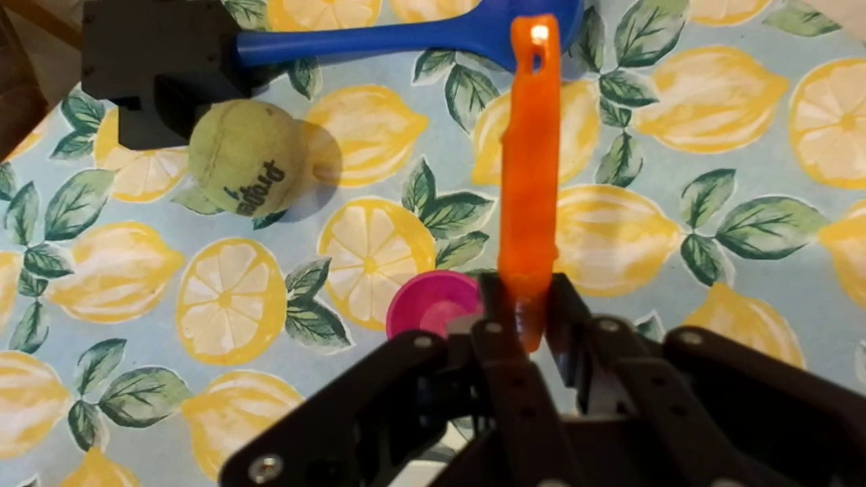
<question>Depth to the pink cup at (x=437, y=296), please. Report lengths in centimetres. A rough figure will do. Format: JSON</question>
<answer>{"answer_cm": 28}</answer>
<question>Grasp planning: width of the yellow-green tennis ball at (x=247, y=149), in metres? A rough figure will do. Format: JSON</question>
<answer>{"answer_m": 0.06}</answer>
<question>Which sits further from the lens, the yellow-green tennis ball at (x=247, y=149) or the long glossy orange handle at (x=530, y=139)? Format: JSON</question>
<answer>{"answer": "yellow-green tennis ball"}</answer>
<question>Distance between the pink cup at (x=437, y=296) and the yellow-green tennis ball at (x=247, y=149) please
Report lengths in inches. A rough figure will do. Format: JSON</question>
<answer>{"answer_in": 5}</answer>
